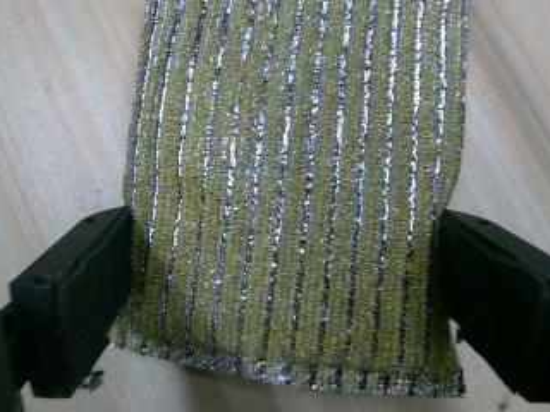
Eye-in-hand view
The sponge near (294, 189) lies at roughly 9.0 cm from the camera.
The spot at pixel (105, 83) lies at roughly 11.1 cm from the camera.
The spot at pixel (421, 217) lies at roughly 9.0 cm from the camera.
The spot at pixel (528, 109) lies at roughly 11.6 cm from the camera.
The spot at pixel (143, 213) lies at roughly 9.0 cm from the camera.
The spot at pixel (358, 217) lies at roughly 9.0 cm from the camera.
